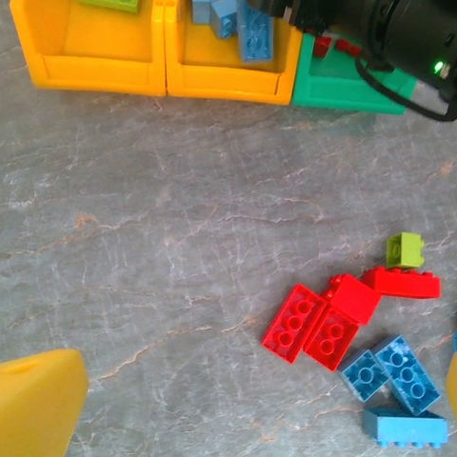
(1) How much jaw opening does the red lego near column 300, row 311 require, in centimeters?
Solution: 3.2 cm
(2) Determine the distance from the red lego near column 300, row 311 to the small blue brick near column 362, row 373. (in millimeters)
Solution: 78 mm
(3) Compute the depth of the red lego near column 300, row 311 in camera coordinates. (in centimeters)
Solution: 33.8 cm
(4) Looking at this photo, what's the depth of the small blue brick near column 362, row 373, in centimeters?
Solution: 33.5 cm
